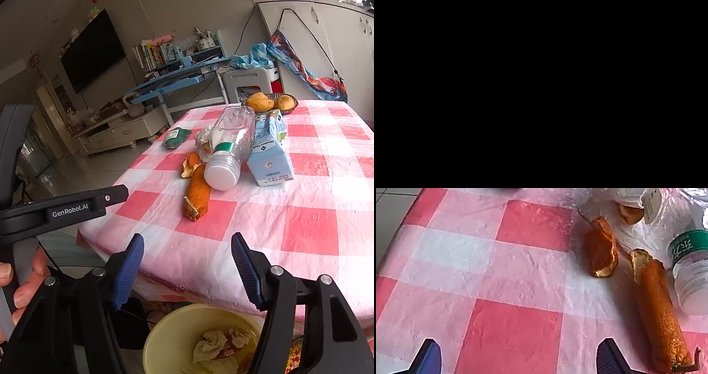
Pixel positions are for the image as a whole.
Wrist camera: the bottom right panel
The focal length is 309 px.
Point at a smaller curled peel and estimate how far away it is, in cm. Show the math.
Location: (601, 247)
Edge pixels: (595, 219), (607, 277)
Size in pixels = sqrt((607 - 595)**2 + (277 - 219)**2) = 59 px
Actual size ~ 4.3 cm
Distance = focal length * actual size / size in pixels = 309 * 4.3 / 59 = 22.5 cm
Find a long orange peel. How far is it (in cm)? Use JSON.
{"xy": [661, 325], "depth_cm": 16.9}
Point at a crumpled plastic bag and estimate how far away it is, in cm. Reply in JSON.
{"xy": [619, 192], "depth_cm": 22.0}
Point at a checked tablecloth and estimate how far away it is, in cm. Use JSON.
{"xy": [509, 342], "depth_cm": 17.6}
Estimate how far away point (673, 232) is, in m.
0.200
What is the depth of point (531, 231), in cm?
24.0
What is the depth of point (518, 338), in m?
0.178
